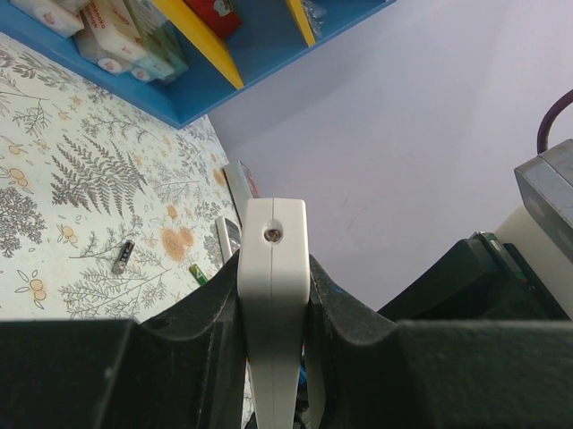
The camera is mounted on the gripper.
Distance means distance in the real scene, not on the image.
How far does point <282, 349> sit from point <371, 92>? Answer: Point <371, 92> and point <282, 349> sit about 0.767 metres from each other.
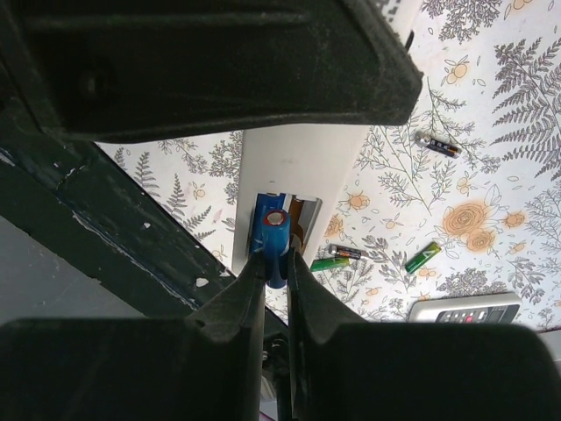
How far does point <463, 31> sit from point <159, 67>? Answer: Point <159, 67> and point <463, 31> sit about 0.253 metres from each other.
